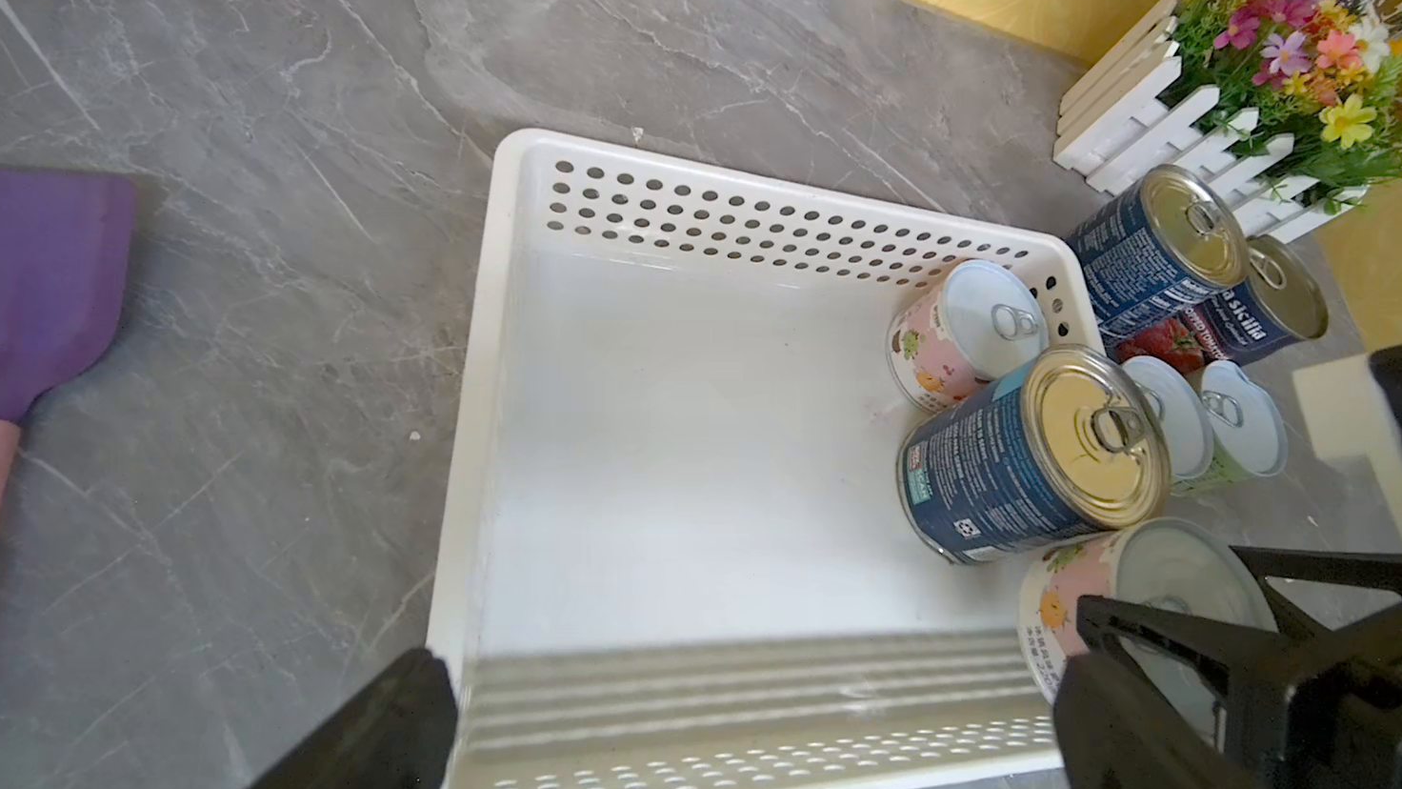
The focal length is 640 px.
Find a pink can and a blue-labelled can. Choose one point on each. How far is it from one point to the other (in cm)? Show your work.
Pink can: pixel (971, 329), depth: about 37.2 cm
Blue-labelled can: pixel (1040, 464), depth: about 29.1 cm
Offset across the image: about 5.7 cm
Depth offset = 37.2 - 29.1 = 8.1 cm
Total distance = sqrt(offset across the image^2 + depth offset^2) = sqrt(5.7^2 + 8.1^2) = 9.9 cm
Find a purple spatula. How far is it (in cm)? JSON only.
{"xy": [11, 245], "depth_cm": 26.5}
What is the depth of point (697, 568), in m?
0.325
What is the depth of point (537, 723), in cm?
27.7
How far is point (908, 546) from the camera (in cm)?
37.2
